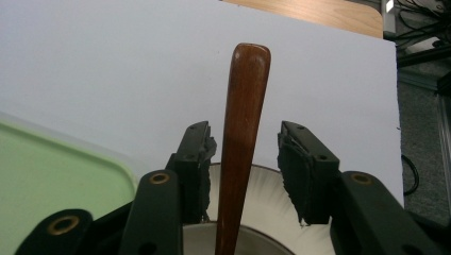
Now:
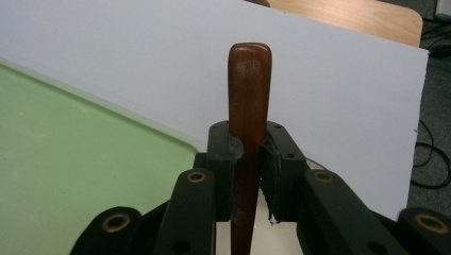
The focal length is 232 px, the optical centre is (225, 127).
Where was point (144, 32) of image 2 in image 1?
[67, 28]
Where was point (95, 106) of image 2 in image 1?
out of view
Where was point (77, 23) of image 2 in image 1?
out of view
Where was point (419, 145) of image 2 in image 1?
hidden
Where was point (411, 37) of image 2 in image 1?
[373, 32]
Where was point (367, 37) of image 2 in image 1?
[331, 30]
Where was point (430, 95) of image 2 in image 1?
hidden
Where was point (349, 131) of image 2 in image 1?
[324, 133]
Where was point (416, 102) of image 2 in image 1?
[393, 96]
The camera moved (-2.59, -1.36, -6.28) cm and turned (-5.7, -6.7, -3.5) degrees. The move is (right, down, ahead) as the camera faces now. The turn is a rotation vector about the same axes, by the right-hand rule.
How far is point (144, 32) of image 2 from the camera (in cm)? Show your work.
Match in image 1: (67, 28)
Lens distortion: small
With the camera's turn undone = (67, 28) rotated by (5.7, 6.7, 3.5) degrees = (104, -1)
Disparity in x = 104 - 144 = -40 px
Pixels from centre = 104 - 225 = -121 px
Depth = (focal length * move right - pixels from centre * move ahead) / disparity = (232 * (-2.59) - (-121) * (-6.28)) / (-40) = (-600.88 - 759.88) / (-40) = -1360.76 / (-40) = 34.0 cm
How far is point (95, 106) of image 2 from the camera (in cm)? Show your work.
Match in image 1: out of view, so can't triangulate
Estimated depth ~ 28.4 cm
